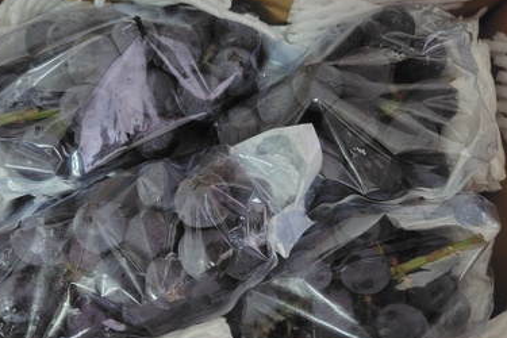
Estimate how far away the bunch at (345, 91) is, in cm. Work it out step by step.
Opposite edges: (219, 121), (469, 121)
Real span ≈ 17.2 cm
Span in pixels = 469 - 219 = 250 px
Focal length ≈ 430 px
Depth = focal length · real span / span in pixels = 430 · 17.2 / 250 = 29.6 cm
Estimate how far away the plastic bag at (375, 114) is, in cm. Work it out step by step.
Opposite edges: (219, 123), (496, 123)
Real span ≈ 19.0 cm
Span in pixels = 496 - 219 = 277 px
Depth = focal length · real span / span in pixels = 430 · 19.0 / 277 = 29.5 cm
